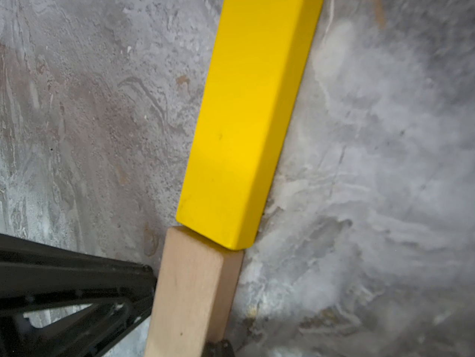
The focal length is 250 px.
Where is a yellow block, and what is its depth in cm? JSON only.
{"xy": [267, 26], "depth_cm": 7.4}
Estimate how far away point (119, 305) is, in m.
0.109
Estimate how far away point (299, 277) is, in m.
0.085
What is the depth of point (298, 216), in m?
0.085
